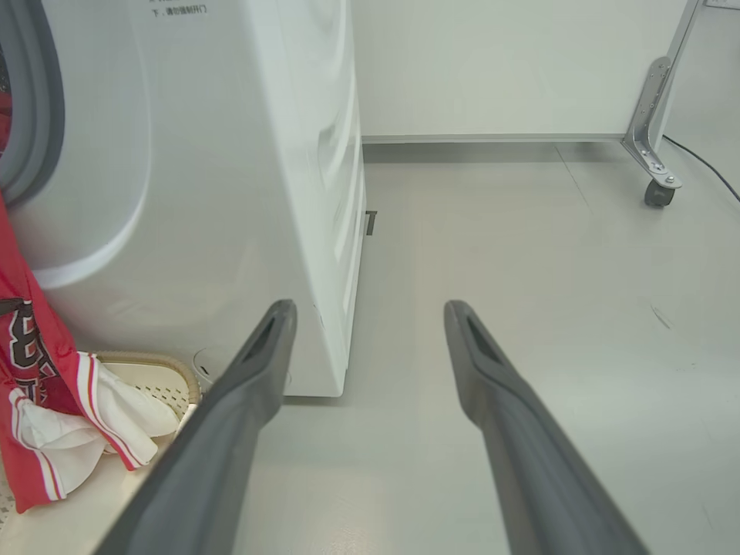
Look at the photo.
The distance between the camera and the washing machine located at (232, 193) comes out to 24 centimetres.
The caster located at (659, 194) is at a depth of 68 centimetres.
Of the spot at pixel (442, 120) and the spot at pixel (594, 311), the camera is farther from the spot at pixel (442, 120).
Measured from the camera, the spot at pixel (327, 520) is 34 centimetres away.
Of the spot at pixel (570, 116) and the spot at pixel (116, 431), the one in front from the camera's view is the spot at pixel (116, 431).
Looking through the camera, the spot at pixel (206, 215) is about 25 centimetres away.
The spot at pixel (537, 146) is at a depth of 89 centimetres.
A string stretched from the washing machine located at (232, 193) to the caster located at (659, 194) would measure 74 centimetres.
